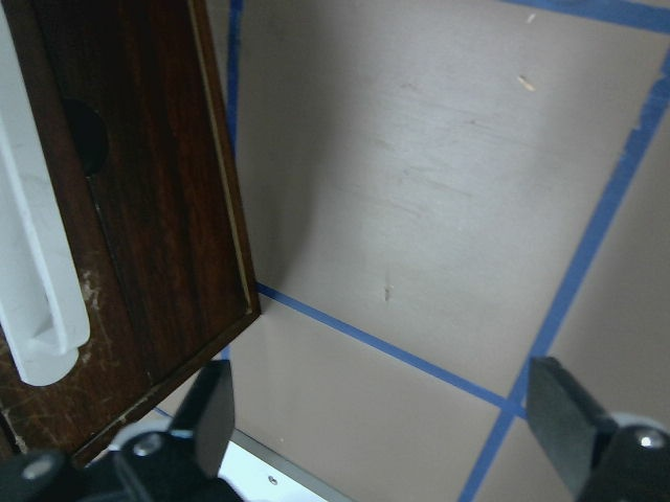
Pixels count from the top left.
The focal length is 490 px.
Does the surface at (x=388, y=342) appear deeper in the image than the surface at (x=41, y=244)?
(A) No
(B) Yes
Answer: B
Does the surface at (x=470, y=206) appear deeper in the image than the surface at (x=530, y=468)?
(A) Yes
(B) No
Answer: B
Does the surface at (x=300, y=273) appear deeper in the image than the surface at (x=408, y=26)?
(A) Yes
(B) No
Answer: A
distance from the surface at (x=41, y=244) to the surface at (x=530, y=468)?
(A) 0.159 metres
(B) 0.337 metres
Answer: B
